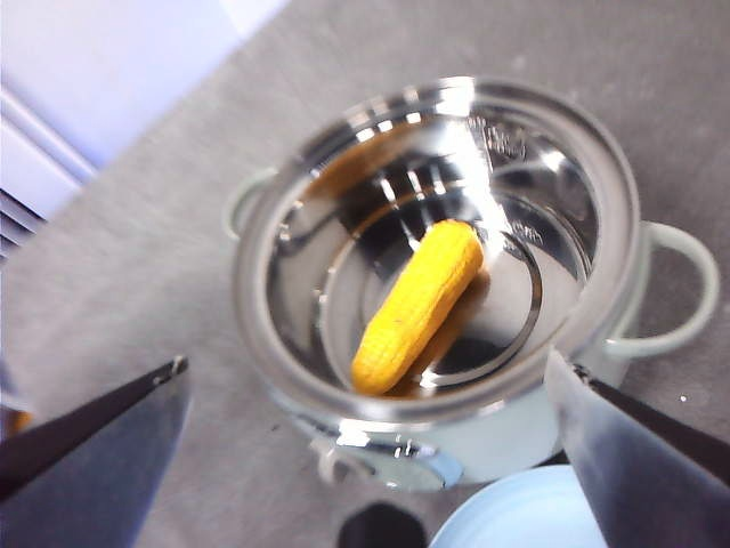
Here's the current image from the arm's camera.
### Now determine: the point at [157, 260] or the steamer located at [264, 341], which is farther from the camera?
The point at [157, 260].

### What's the camera's distance to the point at [548, 148]?
0.32 meters.

### What's the depth to the yellow corn located at [416, 303]?
0.32 meters.

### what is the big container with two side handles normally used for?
it's normally used for cooking food.

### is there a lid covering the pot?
no, it's open

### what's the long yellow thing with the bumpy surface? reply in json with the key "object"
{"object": "corn"}

